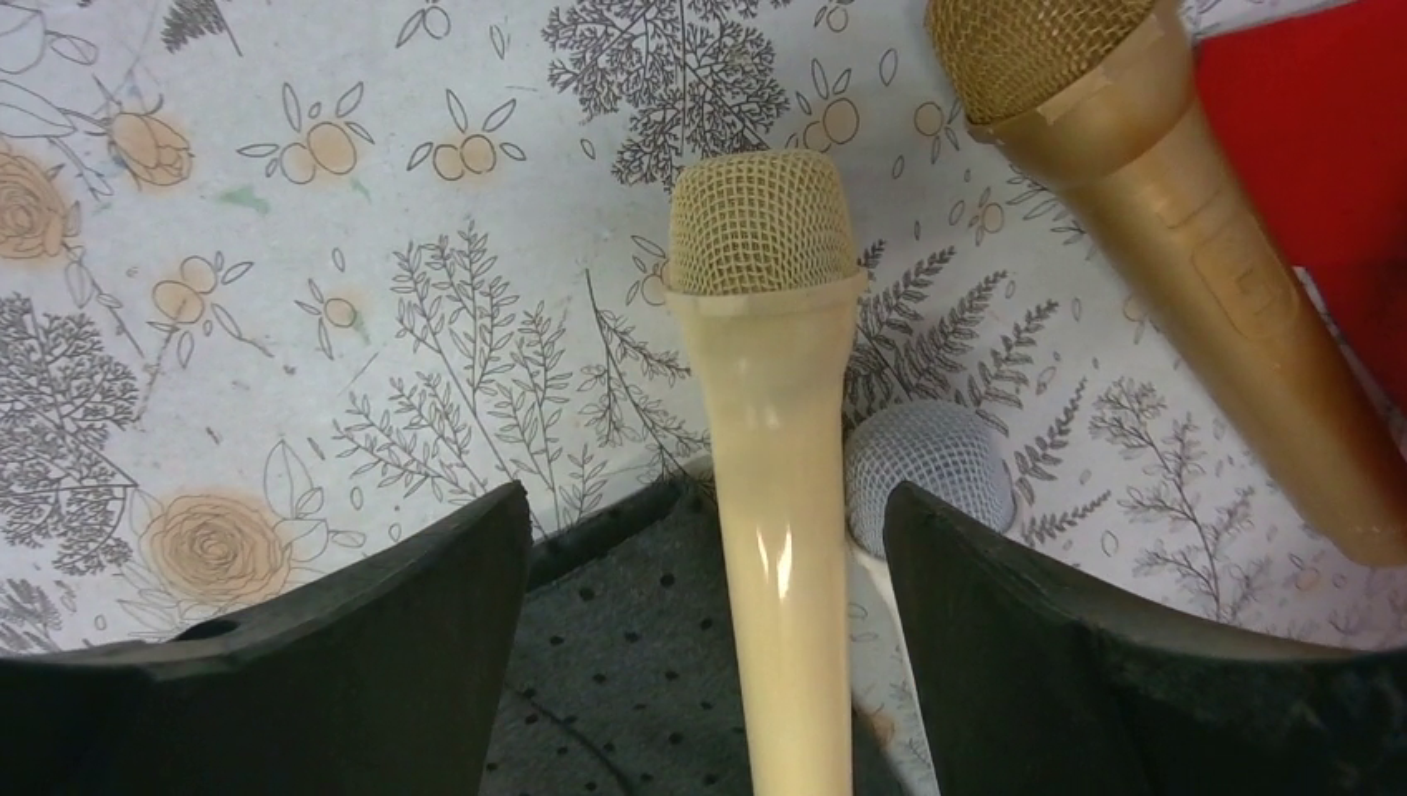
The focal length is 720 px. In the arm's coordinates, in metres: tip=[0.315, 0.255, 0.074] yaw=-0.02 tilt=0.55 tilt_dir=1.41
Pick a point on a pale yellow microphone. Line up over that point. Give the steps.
Pale yellow microphone: pixel (764, 277)
Going straight down, the gripper lands at: (688, 393)
Gap right in the image: about 0.014 m
Gap up in the image: about 0.041 m
Image right, in the arm's axes = (cos(yaw), sin(yaw)) = (cos(-0.02), sin(-0.02)) = (1.000, -0.020)
Image up, in the arm's axes = (-sin(yaw), cos(yaw)) = (0.020, 1.000)
Move = gap right * image right + gap up * image up = 0.014 * (1.000, -0.020) + 0.041 * (0.020, 1.000) = (0.015, 0.041) m
Target = tip + move = (0.315, 0.255) + (0.015, 0.041) = (0.330, 0.296) m
Length of the move = sqrt(0.015^2 + 0.041^2) = 0.044 m
Lined up to begin with (within 0.02 m)? 0.044 >= 0.02, so no
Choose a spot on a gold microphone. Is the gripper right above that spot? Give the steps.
Gold microphone: pixel (1067, 70)
Going straight down, the gripper lands at: (688, 393)
Gap right in the image: about 0.078 m
Gap up in the image: about 0.084 m
Image right, in the arm's axes = (cos(yaw), sin(yaw)) = (cos(-0.02), sin(-0.02)) = (1.000, -0.020)
Image up, in the arm's axes = (-sin(yaw), cos(yaw)) = (0.020, 1.000)
Move = gap right * image right + gap up * image up = 0.078 * (1.000, -0.020) + 0.084 * (0.020, 1.000) = (0.080, 0.082) m
Target = tip + move = (0.315, 0.255) + (0.080, 0.082) = (0.395, 0.337) m
Length of the move = sqrt(0.080^2 + 0.082^2) = 0.115 m
Lined up (within 0.02 m)? 0.115 >= 0.02, so no
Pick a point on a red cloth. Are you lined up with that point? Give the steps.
Red cloth: pixel (1301, 78)
Going straight down, the gripper lands at: (688, 393)
Gap right in the image: about 0.163 m
Gap up in the image: about 0.085 m
Image right, in the arm's axes = (cos(yaw), sin(yaw)) = (cos(-0.02), sin(-0.02)) = (1.000, -0.020)
Image up, in the arm's axes = (-sin(yaw), cos(yaw)) = (0.020, 1.000)
Move = gap right * image right + gap up * image up = 0.163 * (1.000, -0.020) + 0.085 * (0.020, 1.000) = (0.165, 0.082) m
Target = tip + move = (0.315, 0.255) + (0.165, 0.082) = (0.480, 0.337) m
Length of the move = sqrt(0.165^2 + 0.082^2) = 0.184 m
Lined up (within 0.02 m)? 0.184 >= 0.02, so no
